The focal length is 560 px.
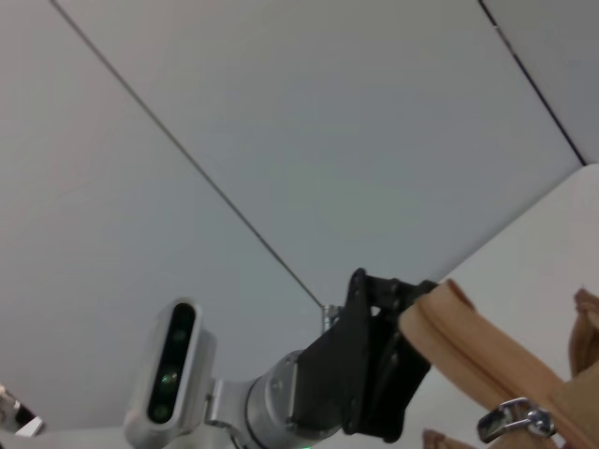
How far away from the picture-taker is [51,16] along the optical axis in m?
0.674

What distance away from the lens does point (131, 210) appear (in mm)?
735

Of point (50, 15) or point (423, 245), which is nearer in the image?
point (50, 15)

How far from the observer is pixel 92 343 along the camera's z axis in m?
0.762

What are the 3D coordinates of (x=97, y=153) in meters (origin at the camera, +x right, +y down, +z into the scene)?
(-0.260, -0.090, 0.714)

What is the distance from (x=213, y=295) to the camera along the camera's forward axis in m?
0.776

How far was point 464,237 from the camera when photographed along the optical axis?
79.5 centimetres

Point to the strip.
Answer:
[468, 338]

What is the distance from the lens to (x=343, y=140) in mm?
755

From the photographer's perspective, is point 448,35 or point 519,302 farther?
point 448,35

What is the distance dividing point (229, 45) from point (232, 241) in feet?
0.830

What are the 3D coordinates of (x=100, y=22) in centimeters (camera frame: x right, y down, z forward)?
(-24.6, -24.4, 68.6)

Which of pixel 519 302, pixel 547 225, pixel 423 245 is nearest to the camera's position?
pixel 519 302

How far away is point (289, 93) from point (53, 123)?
0.960 ft

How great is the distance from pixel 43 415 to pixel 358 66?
2.054 feet

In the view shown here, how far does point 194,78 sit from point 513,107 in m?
0.422

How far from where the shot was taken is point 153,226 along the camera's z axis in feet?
2.439

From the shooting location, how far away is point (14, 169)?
70.2 centimetres
